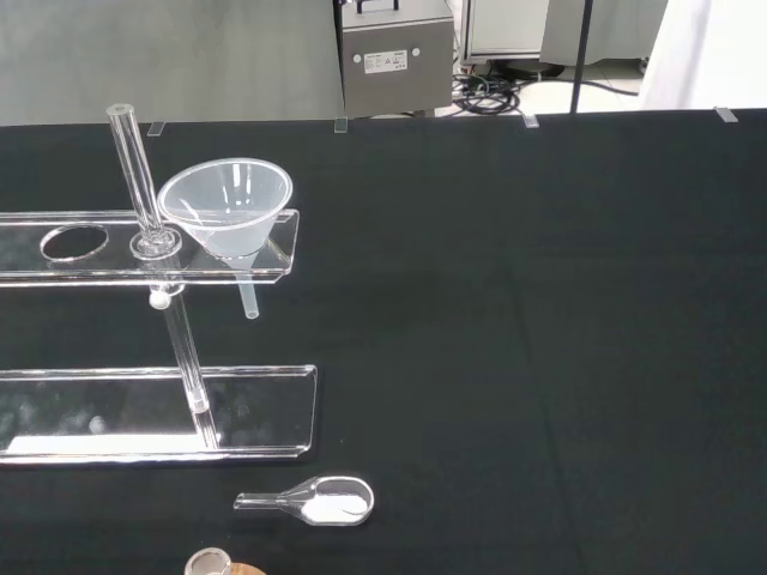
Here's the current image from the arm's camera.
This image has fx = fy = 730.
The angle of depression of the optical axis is 40°.
